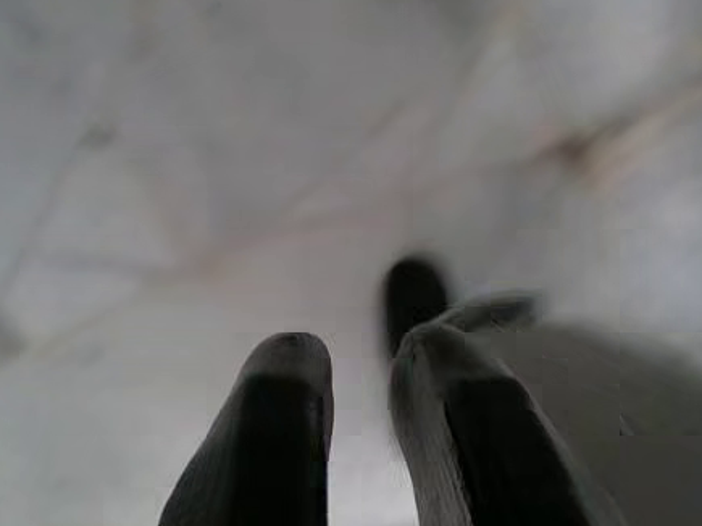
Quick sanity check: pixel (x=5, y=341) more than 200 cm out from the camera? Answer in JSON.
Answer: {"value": false}
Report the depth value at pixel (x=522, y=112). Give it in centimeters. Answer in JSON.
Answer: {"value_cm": 68.5}
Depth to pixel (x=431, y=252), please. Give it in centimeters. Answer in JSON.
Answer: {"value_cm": 69.5}
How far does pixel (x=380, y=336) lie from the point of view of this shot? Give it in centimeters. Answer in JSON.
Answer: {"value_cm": 70.3}
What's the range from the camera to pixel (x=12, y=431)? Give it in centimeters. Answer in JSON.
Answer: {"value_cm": 80.3}
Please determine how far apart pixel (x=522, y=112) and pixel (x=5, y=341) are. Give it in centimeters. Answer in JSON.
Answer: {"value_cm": 67.0}
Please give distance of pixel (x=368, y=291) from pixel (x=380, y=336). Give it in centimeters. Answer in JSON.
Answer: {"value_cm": 5.0}
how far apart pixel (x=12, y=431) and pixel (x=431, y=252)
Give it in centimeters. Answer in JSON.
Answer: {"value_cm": 57.6}
